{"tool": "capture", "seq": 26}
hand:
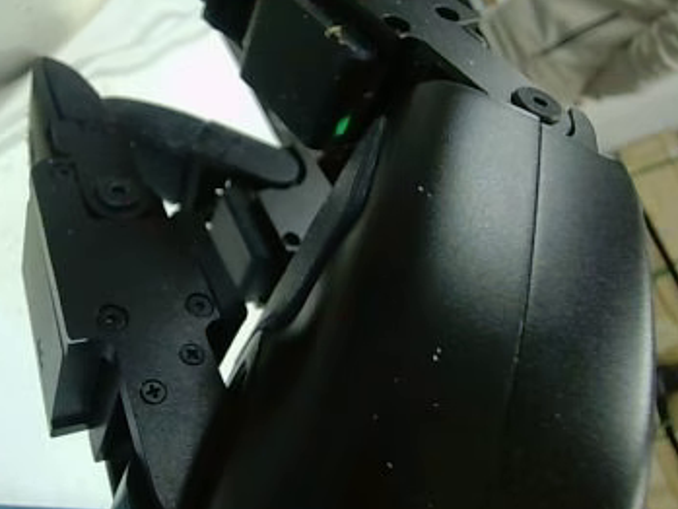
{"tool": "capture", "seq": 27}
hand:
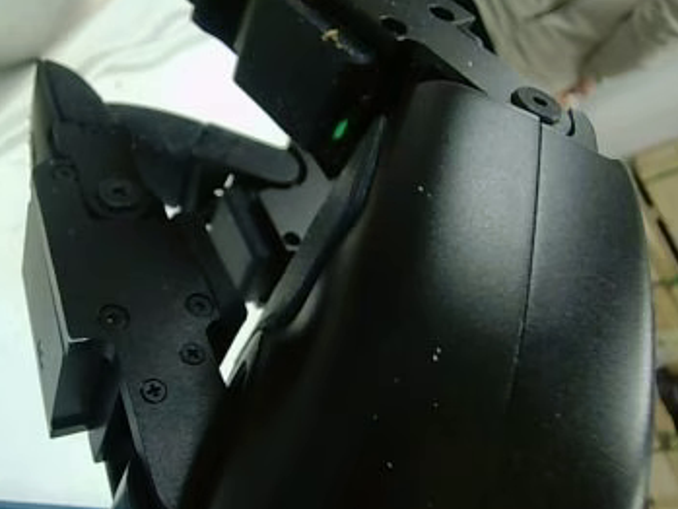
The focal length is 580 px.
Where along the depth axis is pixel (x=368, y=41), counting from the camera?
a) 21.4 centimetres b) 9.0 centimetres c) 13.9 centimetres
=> b) 9.0 centimetres
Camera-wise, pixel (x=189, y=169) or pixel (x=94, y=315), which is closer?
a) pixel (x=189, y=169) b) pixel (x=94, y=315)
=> b) pixel (x=94, y=315)
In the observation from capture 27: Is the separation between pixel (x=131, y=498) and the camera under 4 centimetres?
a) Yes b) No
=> b) No
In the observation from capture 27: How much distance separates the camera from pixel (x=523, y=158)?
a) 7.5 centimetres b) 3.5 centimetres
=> a) 7.5 centimetres
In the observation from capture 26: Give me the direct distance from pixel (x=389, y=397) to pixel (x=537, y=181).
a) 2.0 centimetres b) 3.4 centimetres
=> b) 3.4 centimetres
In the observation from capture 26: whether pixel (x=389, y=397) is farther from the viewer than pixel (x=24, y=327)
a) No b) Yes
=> a) No
